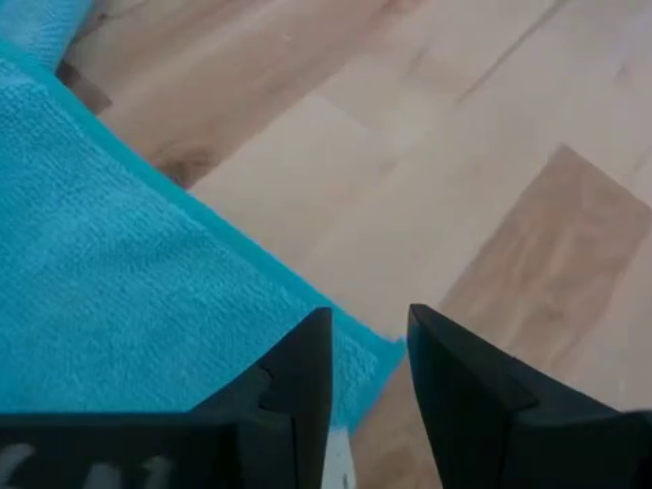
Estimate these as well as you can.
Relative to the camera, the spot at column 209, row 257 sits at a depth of 12.5 centimeters.
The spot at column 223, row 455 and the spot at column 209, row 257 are 9.4 centimeters apart.
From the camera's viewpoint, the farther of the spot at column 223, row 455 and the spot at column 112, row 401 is the spot at column 112, row 401.
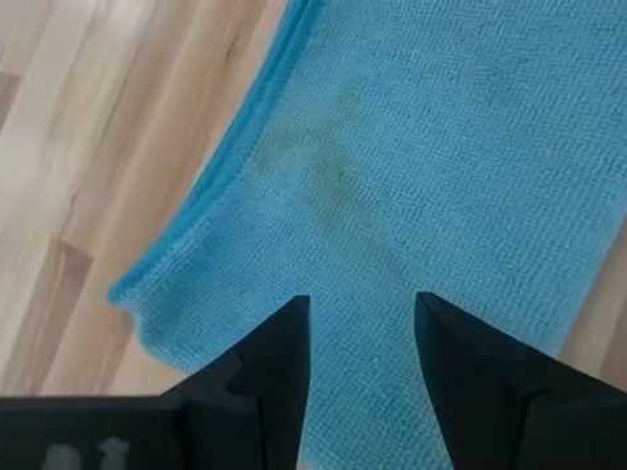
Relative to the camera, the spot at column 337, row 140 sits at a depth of 17.0 centimeters.
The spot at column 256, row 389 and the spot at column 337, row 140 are 12.6 centimeters apart.
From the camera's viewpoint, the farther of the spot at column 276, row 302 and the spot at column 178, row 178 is the spot at column 178, row 178.
